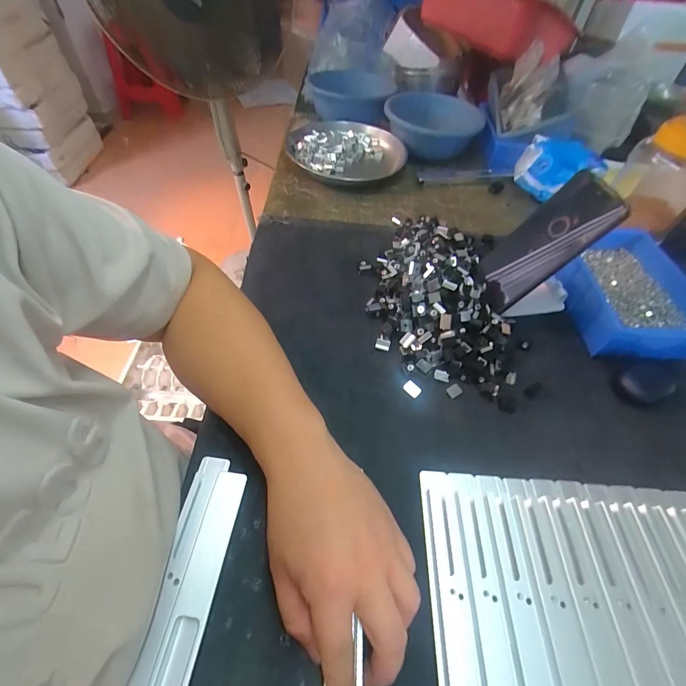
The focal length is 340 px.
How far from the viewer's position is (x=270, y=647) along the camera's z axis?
244 millimetres

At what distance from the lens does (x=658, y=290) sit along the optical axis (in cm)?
46.2

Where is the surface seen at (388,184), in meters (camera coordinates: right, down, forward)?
(0.085, -0.295, 0.639)

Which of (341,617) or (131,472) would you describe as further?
(131,472)

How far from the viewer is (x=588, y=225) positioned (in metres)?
0.359

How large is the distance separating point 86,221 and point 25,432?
0.500 feet

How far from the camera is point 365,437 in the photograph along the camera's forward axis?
1.173 ft

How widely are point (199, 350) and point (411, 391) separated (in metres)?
0.221

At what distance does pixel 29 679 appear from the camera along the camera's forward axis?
0.567ft

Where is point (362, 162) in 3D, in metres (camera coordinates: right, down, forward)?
(0.041, -0.370, 0.706)

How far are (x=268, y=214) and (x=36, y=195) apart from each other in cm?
37.3

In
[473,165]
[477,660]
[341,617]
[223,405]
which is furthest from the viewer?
[473,165]

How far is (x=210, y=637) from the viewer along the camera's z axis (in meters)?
0.245

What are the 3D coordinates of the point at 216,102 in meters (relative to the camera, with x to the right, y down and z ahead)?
(-0.344, -0.655, 0.935)

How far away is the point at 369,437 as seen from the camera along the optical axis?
1.170ft

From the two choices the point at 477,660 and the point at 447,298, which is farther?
the point at 447,298

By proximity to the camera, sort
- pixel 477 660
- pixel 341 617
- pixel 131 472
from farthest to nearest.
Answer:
1. pixel 131 472
2. pixel 477 660
3. pixel 341 617

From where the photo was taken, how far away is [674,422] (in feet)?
1.270

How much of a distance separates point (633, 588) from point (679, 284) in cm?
39.1

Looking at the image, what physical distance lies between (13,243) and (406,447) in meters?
0.330

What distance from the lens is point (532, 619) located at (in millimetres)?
253

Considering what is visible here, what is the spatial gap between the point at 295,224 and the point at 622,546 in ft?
1.789
